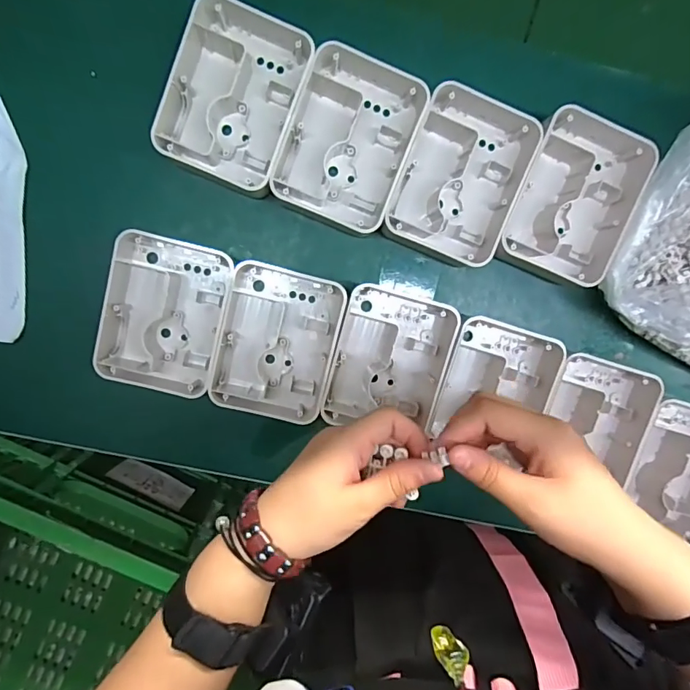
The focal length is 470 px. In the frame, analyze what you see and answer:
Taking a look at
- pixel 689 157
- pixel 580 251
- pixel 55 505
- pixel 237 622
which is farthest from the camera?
pixel 580 251

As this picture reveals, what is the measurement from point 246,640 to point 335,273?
0.296m

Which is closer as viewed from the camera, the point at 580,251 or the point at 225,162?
the point at 225,162

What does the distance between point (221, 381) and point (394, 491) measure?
225 millimetres

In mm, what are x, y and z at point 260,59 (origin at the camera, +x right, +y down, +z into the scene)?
(-72, -240, 402)

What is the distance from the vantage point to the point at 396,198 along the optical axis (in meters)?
0.423

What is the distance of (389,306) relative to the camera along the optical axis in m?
0.443

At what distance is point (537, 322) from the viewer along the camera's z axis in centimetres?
45.8

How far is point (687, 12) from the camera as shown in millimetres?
442

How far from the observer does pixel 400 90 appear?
410 mm

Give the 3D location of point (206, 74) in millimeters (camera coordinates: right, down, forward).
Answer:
(-117, -228, 399)

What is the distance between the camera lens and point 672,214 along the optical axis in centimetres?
42.6

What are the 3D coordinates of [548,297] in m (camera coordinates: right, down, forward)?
(0.194, -0.045, 0.459)

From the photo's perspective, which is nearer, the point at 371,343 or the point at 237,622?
the point at 237,622

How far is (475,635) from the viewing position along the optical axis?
326mm

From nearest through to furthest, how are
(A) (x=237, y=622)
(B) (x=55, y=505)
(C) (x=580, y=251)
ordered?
1. (A) (x=237, y=622)
2. (B) (x=55, y=505)
3. (C) (x=580, y=251)

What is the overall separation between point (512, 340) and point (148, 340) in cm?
33.6

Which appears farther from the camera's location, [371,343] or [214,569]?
[371,343]

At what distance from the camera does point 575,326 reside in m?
0.462

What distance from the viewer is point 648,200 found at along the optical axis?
1.263ft

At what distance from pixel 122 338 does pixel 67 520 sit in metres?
0.160

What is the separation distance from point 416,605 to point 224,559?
0.164 meters

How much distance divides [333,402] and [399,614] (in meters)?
0.182
